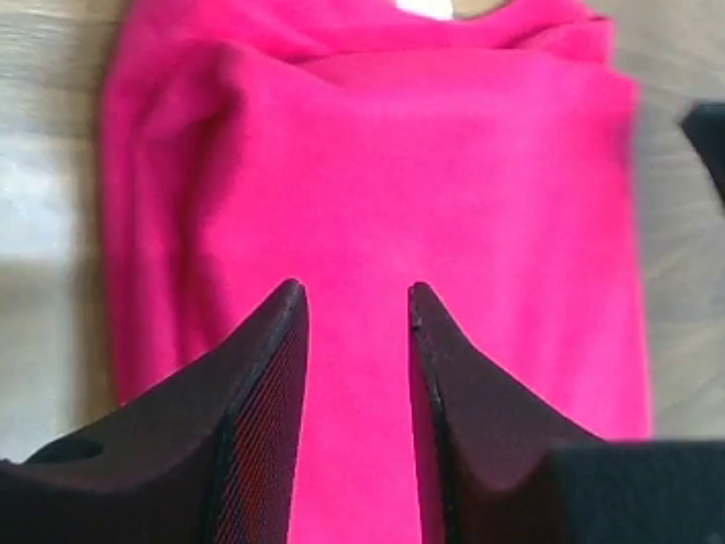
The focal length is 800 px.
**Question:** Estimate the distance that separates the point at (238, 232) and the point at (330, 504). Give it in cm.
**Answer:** Roughly 8.1cm in a straight line.

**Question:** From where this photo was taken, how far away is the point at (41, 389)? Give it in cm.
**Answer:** 17.7cm, roughly.

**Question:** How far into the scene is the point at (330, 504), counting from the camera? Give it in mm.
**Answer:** Close to 224mm.

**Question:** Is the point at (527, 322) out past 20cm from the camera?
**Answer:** yes

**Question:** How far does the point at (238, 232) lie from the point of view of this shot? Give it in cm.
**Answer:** The point at (238, 232) sits about 19.2cm away.

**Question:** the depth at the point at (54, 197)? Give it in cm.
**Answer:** 17.5cm from the camera.

